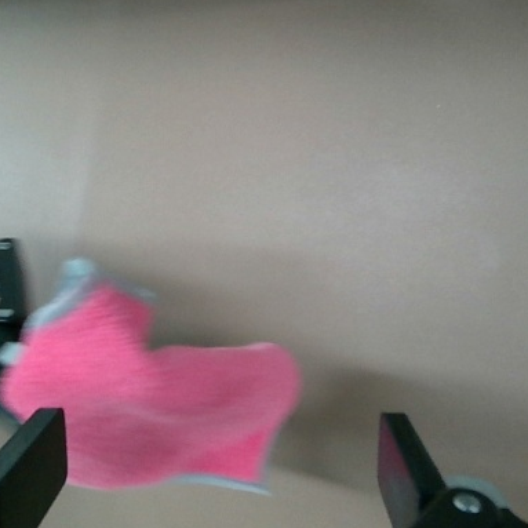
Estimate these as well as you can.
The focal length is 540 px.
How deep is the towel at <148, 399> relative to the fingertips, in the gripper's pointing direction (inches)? 4.2 inches
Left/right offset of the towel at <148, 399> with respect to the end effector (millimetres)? Left: 47 millimetres
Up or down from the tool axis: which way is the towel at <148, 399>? Down
